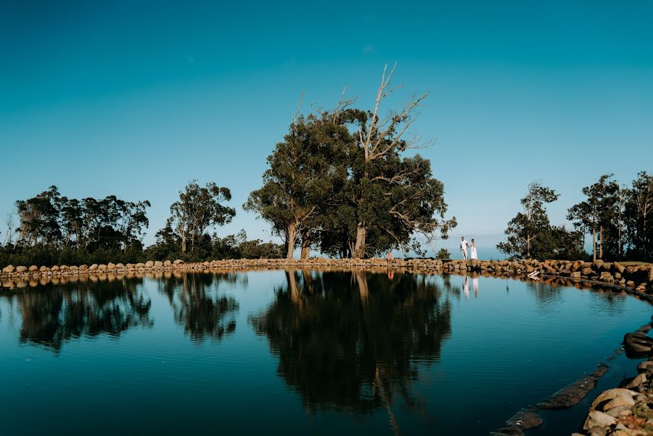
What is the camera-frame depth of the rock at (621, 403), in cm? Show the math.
Opposite edges: (603, 406), (635, 402)
Physical size parallel to the image plane ≈ 38.1 cm
Apparent size = √((635 − 603)² + (406 − 402)²) = 32 px
Focal length ≈ 450 px
Depth = focal length × physical size ÷ apparent size = 450 × 38.1 ÷ 32 = 535.8 cm
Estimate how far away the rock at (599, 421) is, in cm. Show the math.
Opposite edges: (583, 423), (616, 422)
Physical size parallel to the image plane ≈ 36.4 cm
Apparent size = √((616 − 583)² + (423 − 422)²) = 33 px
Depth = focal length × physical size ÷ apparent size = 450 × 36.4 ÷ 33 = 496.4 cm
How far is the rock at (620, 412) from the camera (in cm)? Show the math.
Opposite edges: (607, 414), (632, 407)
Physical size parallel to the image plane ≈ 29.2 cm
Apparent size = √((632 − 607)² + (414 − 407)²) = 26 px
Depth = focal length × physical size ÷ apparent size = 450 × 29.2 ÷ 26 = 505.4 cm
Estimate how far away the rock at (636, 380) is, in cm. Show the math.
Opposite edges: (628, 388), (646, 374)
Physical size parallel to the image plane ≈ 31.6 cm
Apparent size = √((646 − 628)² + (388 − 374)²) = 23 px
Depth = focal length × physical size ÷ apparent size = 450 × 31.6 ÷ 23 = 618.3 cm
